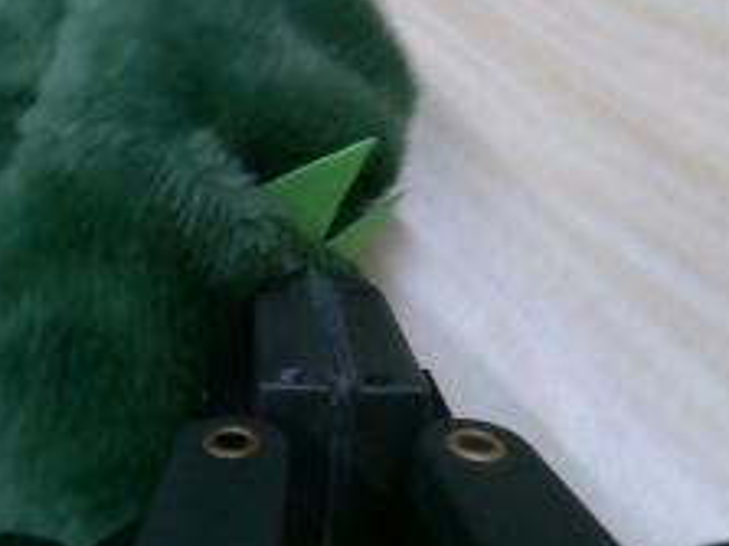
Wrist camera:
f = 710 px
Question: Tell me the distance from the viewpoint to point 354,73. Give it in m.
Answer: approximately 0.127 m

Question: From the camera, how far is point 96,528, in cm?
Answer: approximately 8.2 cm

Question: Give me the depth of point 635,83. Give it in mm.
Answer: approximately 165 mm

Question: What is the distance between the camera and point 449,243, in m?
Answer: approximately 0.148 m

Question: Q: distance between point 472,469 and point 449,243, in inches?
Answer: approximately 3.3 in

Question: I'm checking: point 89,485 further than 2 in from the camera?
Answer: yes

